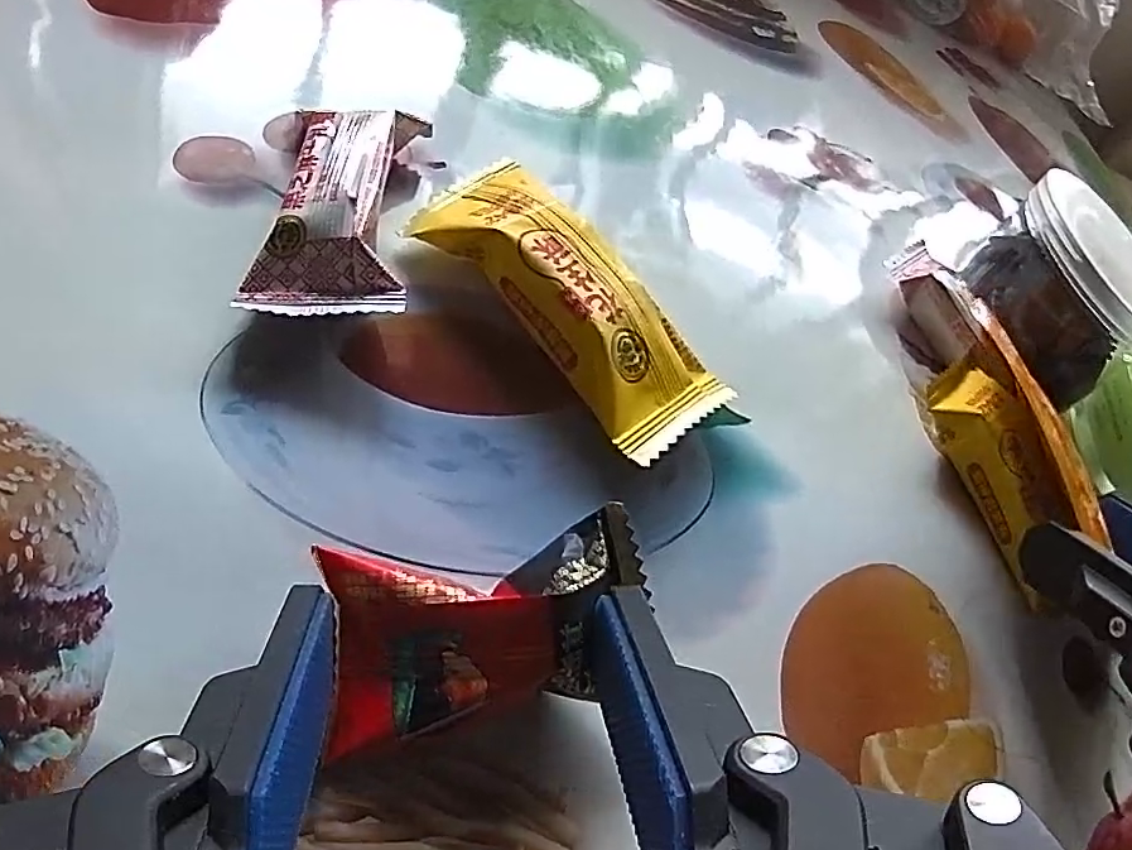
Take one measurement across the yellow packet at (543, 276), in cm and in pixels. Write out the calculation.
True span ≈ 7.7 cm
Opposite edges: (454, 188), (692, 424)
Span in the image = sqrt((692 - 454)^2 + (424 - 188)^2) = 335 px
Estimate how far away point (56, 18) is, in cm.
19.6
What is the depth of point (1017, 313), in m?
0.205
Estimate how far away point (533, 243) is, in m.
0.164
